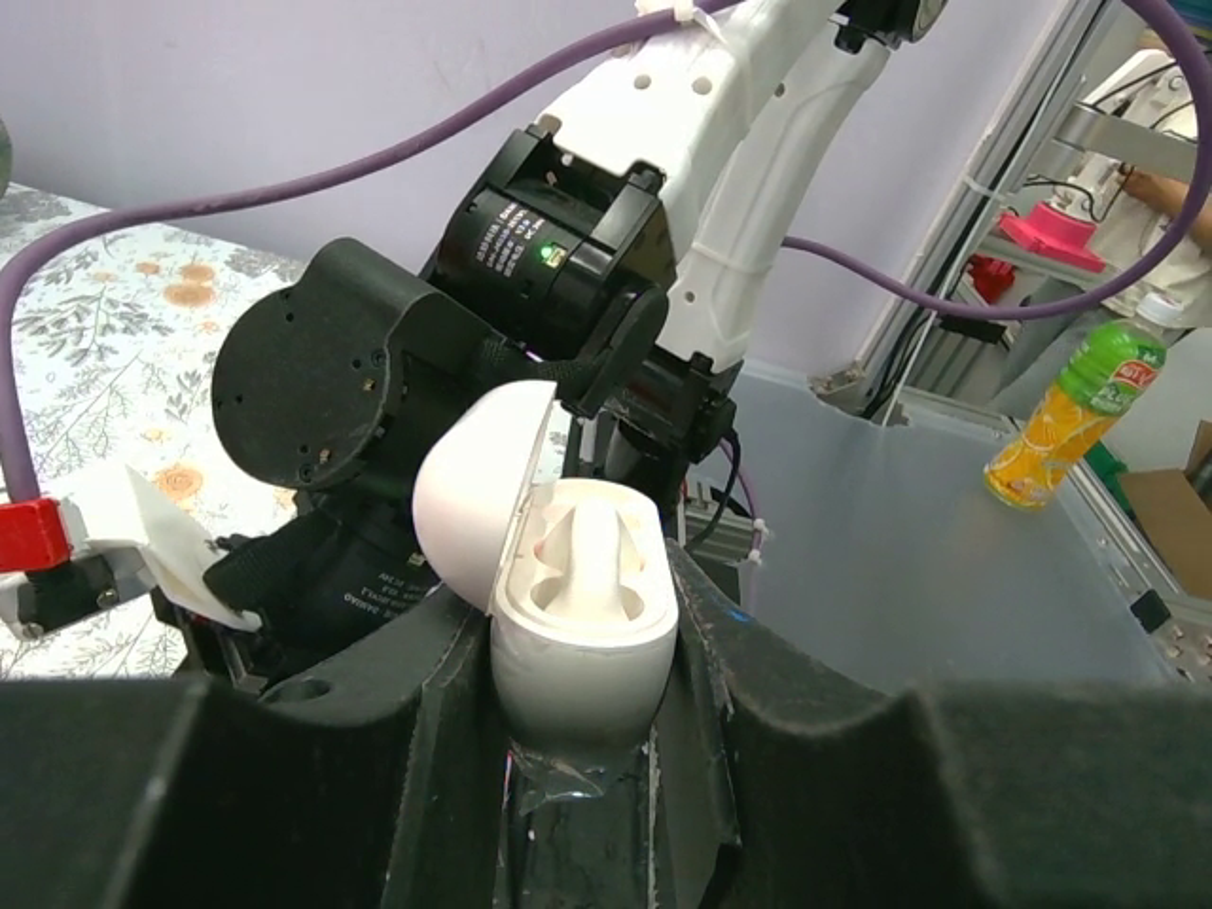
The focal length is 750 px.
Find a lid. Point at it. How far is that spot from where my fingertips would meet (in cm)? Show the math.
Where the fingertips would meet: pixel (584, 551), depth: about 14.9 cm
Lid: pixel (1159, 311), depth: about 60.9 cm
Ahead = object depth - fingertip depth = 60.9 - 14.9 = 46.0 cm
Right of the fingertips: about 47.3 cm
Down from the fingertips: about -14.2 cm
Straight-line distance = sqrt(ahead^2 + right^2 + down^2) = sqrt(46.0^2 + 47.3^2 + (-14.2)^2) = 67.5 cm
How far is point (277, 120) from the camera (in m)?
0.692
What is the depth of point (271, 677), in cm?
23.8
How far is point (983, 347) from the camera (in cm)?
104.9
